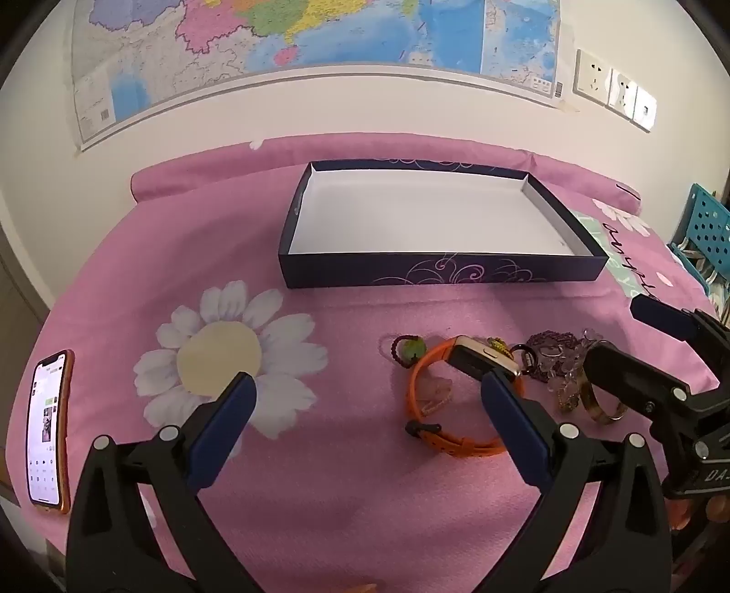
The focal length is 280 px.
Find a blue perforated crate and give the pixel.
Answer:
(710, 228)

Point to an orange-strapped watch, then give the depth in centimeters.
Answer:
(461,402), 14.5 centimeters

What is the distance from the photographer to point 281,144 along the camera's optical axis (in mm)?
357

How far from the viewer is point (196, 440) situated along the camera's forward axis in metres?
0.062

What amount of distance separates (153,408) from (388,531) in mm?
154

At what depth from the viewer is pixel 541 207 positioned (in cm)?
29.8

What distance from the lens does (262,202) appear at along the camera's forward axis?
28.6 centimetres

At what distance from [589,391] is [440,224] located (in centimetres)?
19.9

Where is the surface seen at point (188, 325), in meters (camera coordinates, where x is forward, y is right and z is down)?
(0.176, -0.133, 0.023)

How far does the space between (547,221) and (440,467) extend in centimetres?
30.5

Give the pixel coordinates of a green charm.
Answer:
(409, 349)

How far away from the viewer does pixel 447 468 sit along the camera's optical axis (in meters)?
0.119

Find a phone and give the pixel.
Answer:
(48, 434)

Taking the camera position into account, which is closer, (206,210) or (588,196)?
(206,210)

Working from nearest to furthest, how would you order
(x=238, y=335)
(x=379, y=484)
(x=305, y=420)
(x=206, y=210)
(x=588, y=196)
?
(x=379, y=484)
(x=305, y=420)
(x=238, y=335)
(x=206, y=210)
(x=588, y=196)

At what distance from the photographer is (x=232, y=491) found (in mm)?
104

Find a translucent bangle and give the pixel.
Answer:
(602,406)

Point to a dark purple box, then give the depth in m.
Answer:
(438,272), 0.198 m

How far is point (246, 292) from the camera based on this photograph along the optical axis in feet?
0.656

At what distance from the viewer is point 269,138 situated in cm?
36.4

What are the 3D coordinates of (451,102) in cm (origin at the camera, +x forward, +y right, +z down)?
(32.9, 12.3, -28.3)

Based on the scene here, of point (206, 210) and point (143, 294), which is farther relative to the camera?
point (206, 210)

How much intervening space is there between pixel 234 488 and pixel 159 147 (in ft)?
1.721
